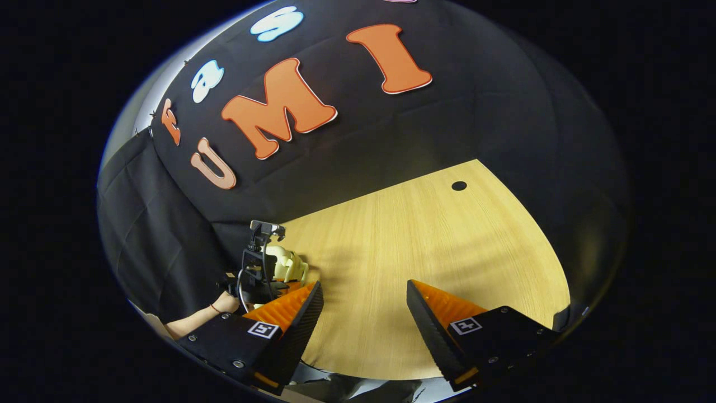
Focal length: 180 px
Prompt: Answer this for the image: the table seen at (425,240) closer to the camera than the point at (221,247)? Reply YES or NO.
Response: YES

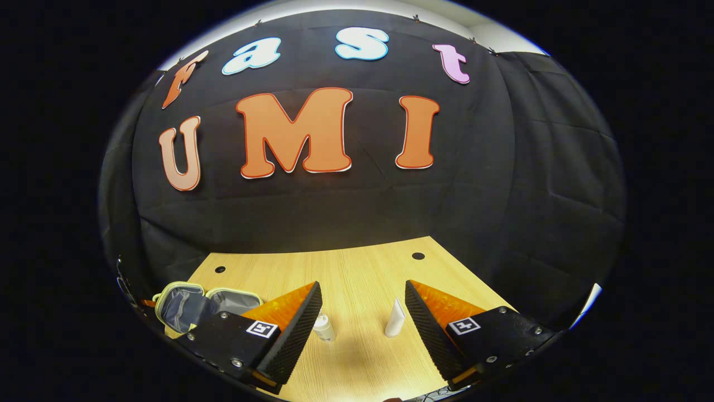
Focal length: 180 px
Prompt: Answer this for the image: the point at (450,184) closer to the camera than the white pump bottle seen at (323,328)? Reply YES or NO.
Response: NO

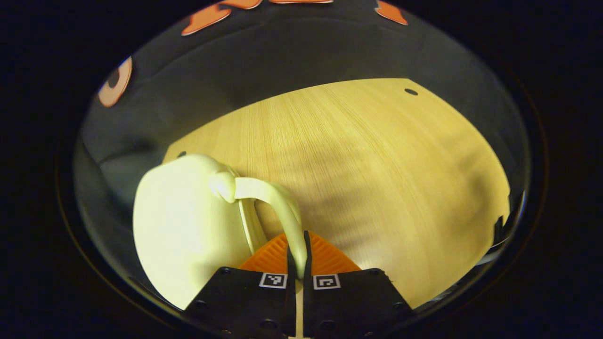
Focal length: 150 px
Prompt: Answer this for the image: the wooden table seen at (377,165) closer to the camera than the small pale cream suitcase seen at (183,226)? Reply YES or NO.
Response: NO

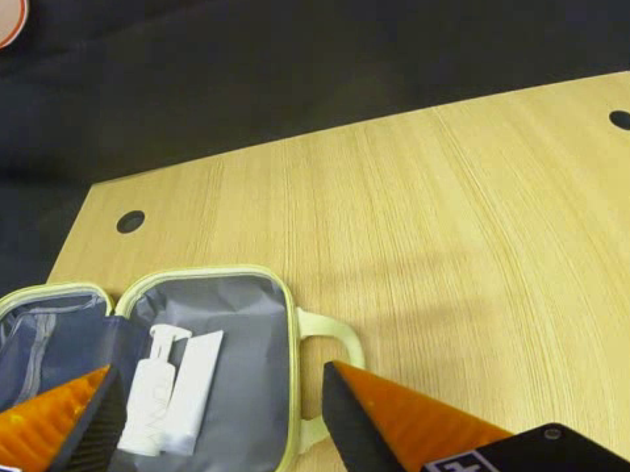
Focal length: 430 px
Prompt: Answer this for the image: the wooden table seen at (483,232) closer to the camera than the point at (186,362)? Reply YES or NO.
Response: NO

